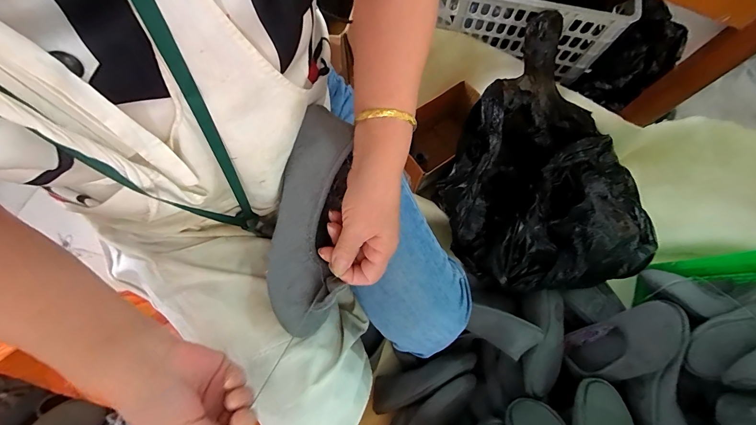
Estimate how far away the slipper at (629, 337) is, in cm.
62.2
